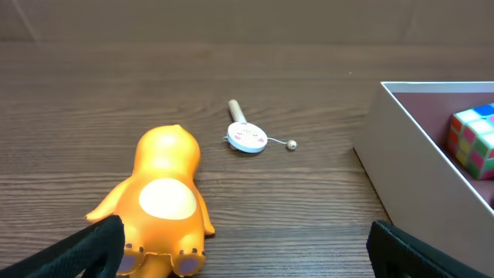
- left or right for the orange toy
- Left
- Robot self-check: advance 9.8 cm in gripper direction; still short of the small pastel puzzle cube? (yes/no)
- Yes
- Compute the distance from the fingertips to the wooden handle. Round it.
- Approx. 25 cm
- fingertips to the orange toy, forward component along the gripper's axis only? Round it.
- Approx. 6 cm
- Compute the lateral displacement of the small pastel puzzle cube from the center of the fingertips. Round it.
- 24 cm right
